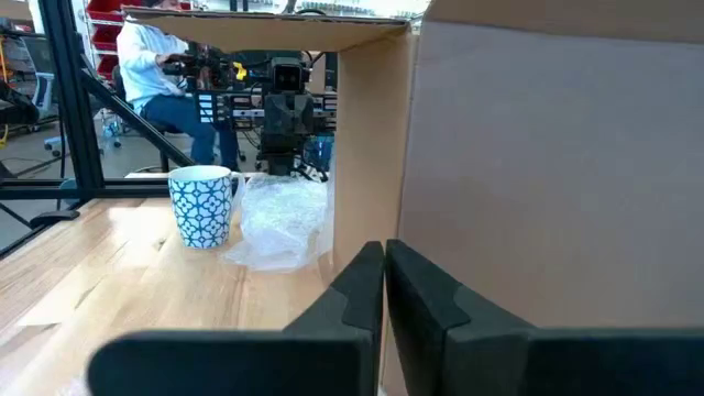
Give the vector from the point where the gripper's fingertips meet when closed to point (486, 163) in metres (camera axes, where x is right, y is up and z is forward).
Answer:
(0.054, 0.036, 0.060)

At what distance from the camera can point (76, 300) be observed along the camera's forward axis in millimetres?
368

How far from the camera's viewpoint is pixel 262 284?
1.355 feet

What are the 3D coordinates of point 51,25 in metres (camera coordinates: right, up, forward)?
(-0.457, 0.264, 0.539)

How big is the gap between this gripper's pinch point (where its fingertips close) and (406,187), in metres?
0.07

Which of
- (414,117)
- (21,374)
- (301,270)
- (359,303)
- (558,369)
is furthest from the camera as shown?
(301,270)

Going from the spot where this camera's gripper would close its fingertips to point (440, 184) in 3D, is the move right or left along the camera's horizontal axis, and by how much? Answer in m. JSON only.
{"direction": "right", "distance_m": 0.032}

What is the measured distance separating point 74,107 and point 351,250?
1.874 feet

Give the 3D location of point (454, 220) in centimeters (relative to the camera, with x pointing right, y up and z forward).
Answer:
(5.2, -1.1, 17.9)

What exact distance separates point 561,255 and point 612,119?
7.3 centimetres

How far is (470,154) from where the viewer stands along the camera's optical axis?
0.17 meters

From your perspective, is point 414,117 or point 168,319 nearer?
point 414,117

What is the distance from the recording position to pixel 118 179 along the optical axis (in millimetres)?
667

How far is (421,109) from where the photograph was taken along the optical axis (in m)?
0.16

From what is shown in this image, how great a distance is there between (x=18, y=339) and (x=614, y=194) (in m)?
0.47

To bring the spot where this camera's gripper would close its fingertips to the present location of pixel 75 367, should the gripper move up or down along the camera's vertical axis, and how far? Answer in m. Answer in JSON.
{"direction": "down", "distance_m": 0.119}

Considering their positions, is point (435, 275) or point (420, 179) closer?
point (435, 275)

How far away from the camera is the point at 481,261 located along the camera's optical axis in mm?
189

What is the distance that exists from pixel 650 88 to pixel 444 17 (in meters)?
0.10

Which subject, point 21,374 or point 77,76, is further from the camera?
point 77,76

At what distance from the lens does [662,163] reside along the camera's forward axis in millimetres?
173

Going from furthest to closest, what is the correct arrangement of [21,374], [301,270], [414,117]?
[301,270] > [21,374] > [414,117]

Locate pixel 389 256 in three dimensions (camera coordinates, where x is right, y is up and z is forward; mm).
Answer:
(10, -15, 94)

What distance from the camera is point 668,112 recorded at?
165 mm

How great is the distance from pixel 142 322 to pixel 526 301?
1.101 feet

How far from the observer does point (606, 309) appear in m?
0.20

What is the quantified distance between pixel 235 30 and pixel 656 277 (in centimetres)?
26.6
